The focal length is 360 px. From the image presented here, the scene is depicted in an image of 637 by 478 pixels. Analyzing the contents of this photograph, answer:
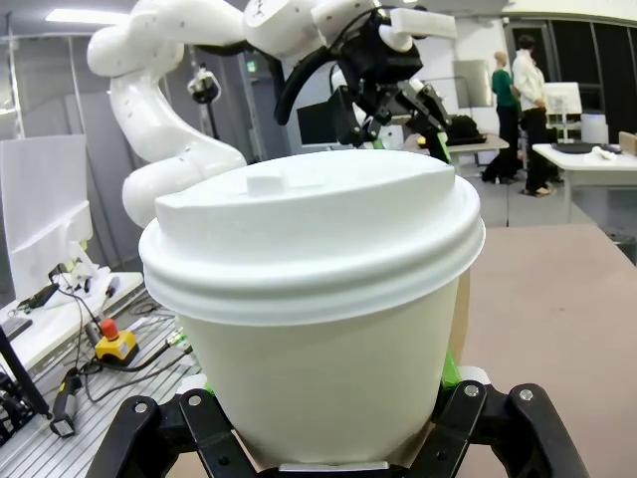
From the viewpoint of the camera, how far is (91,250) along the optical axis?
307.7cm

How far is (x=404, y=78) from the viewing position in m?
0.372

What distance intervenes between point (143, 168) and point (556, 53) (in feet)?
20.278

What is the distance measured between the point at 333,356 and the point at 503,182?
4.877 m

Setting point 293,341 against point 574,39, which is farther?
point 574,39

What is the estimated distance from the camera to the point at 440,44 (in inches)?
198.11

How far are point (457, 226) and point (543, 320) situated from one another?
1.372ft

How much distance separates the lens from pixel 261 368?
2.72 inches

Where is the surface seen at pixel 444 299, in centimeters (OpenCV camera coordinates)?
(2.7, 1.1, 7.4)

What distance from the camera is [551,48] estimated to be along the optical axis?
422.9 centimetres

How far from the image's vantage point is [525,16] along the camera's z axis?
4.210 m

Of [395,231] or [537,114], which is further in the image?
[537,114]

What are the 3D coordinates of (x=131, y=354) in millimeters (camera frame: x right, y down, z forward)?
(-429, 246, 737)

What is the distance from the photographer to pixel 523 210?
310.7 cm

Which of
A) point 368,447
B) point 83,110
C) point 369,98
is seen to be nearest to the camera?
point 368,447

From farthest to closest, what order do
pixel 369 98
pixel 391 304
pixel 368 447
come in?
pixel 369 98
pixel 368 447
pixel 391 304

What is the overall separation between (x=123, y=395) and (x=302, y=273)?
73.6cm

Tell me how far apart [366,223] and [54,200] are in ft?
3.521

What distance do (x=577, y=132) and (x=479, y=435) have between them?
5408 millimetres

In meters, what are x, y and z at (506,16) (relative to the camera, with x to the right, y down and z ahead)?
(2.984, -3.658, 4.373)

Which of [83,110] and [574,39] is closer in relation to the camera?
[83,110]

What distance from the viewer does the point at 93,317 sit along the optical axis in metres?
0.750

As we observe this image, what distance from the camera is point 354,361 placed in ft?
0.222
